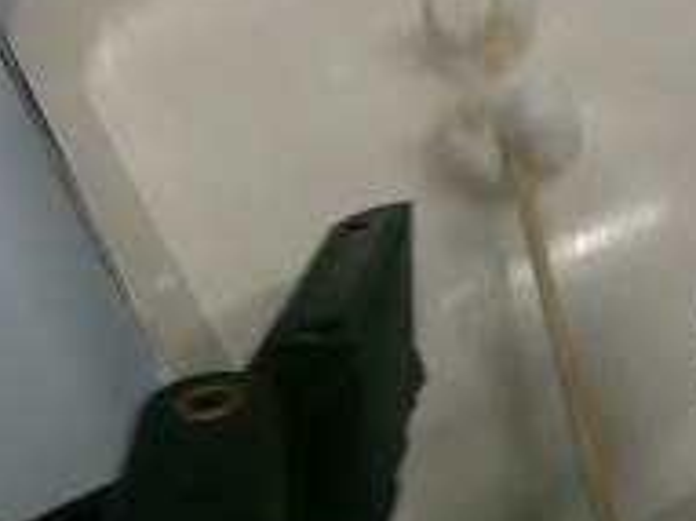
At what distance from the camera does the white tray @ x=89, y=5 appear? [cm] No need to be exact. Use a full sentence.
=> From the lens, the white tray @ x=89, y=5 is about 16 centimeters away.
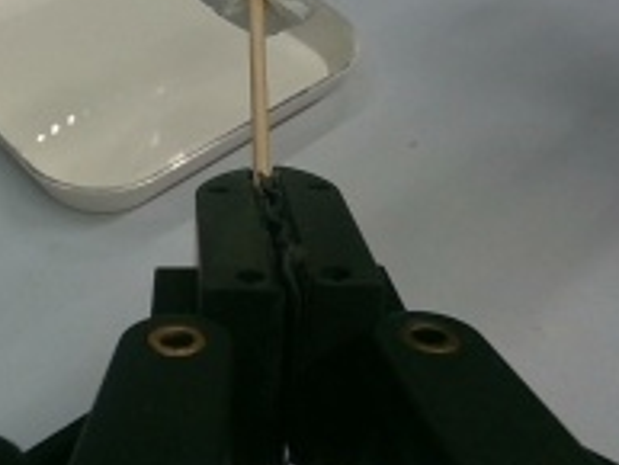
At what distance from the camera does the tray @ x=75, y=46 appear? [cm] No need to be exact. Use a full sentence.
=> From the lens, the tray @ x=75, y=46 is about 28 centimeters away.
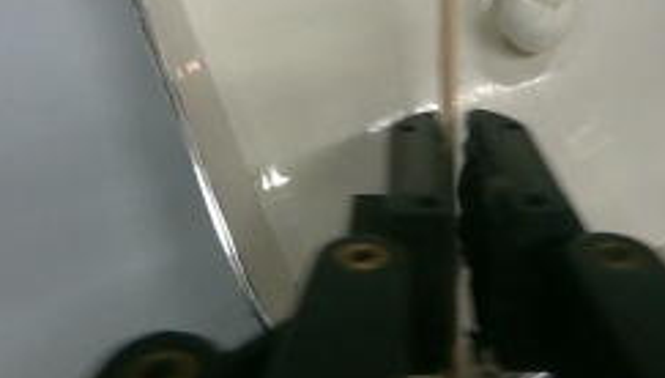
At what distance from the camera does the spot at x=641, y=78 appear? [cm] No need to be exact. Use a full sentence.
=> From the lens, the spot at x=641, y=78 is about 13 centimeters away.
